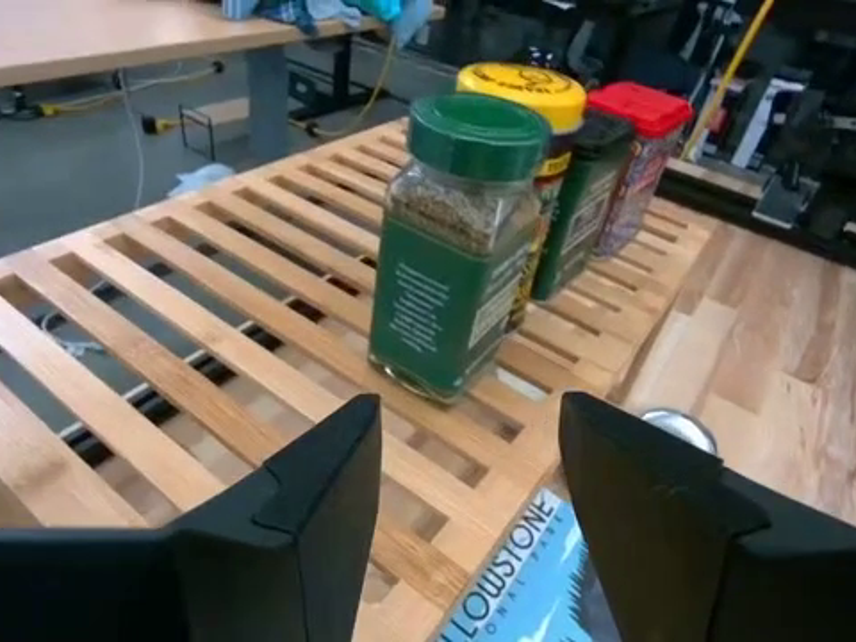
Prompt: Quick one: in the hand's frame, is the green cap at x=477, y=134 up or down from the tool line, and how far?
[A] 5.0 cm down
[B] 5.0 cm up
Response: B

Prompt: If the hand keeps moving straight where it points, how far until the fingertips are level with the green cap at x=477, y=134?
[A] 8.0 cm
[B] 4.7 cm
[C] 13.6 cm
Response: A

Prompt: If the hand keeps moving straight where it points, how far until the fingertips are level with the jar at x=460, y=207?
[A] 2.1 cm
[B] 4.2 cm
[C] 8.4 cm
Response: C

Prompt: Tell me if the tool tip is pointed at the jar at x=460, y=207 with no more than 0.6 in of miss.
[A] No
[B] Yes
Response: A

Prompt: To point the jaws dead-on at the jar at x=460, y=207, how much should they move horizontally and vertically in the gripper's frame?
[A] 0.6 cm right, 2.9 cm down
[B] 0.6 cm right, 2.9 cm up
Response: B

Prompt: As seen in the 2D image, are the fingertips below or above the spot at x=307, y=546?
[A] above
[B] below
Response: A

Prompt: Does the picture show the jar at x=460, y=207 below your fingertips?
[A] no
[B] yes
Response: A

